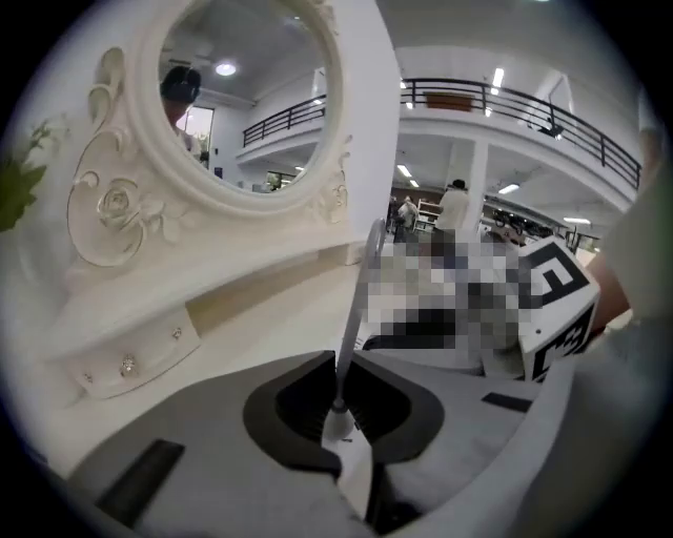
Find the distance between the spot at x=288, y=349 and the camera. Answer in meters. roughly 0.189 meters
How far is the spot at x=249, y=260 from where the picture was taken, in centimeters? roughly 21.0 centimeters
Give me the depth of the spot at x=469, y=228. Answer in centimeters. roughly 197.6 centimeters
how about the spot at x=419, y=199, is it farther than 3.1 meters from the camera yes
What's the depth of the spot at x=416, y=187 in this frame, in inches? roughly 167.5 inches
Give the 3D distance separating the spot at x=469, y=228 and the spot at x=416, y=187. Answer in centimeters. roughly 299.8 centimeters
